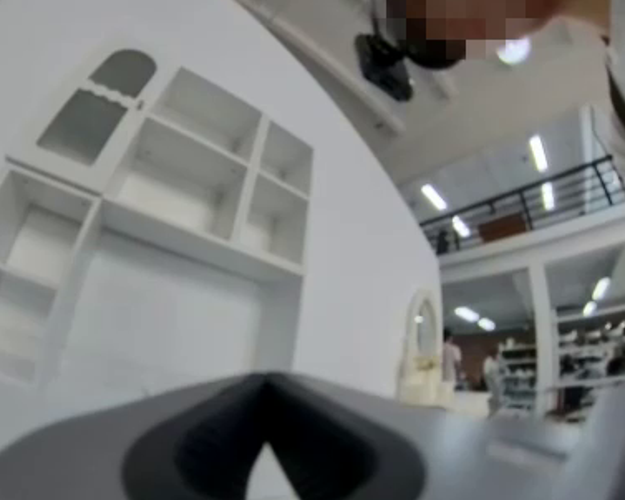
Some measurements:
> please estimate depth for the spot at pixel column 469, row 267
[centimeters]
Roughly 415.9 cm
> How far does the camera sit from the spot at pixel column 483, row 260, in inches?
Roughly 157.5 in
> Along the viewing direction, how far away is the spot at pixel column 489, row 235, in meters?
Roughly 4.321 m
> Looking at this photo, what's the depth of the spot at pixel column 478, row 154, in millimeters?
Roughly 5335 mm
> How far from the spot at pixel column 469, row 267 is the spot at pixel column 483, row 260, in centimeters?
Roughly 25.4 cm
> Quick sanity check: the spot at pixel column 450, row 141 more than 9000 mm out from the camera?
No
